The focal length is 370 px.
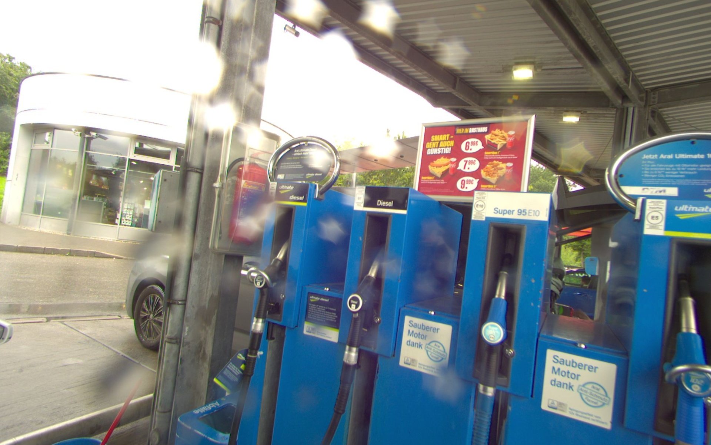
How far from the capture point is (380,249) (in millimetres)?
1862

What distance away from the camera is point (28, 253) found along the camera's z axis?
344 inches

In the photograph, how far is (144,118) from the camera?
12.8 metres

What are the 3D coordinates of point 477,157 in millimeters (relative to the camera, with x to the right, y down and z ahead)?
(429, -255, 1299)

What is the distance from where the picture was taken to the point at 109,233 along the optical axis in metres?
13.0

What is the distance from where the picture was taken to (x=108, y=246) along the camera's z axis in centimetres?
1093

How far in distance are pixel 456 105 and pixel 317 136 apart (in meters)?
0.56

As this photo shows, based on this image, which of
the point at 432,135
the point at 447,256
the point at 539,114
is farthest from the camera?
the point at 447,256

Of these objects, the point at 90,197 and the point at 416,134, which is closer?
the point at 416,134

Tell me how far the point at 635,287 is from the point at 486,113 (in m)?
0.83

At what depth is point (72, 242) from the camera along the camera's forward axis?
10557 millimetres

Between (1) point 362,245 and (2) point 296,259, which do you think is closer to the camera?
(1) point 362,245

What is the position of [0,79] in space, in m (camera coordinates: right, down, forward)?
(-30.41, -12.52, 31.18)

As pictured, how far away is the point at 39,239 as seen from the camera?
10349 mm

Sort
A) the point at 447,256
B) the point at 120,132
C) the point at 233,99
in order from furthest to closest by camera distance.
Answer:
the point at 120,132 → the point at 233,99 → the point at 447,256

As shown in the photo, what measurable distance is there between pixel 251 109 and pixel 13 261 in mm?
8860

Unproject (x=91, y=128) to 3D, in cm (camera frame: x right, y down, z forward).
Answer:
(-917, -346, 1261)

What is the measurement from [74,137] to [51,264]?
9174mm

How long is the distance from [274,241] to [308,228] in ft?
2.14

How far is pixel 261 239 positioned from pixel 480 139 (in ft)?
3.75

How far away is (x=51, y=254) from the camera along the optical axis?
9040mm

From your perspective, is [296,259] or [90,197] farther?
[90,197]

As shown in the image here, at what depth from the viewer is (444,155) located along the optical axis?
4.84 ft
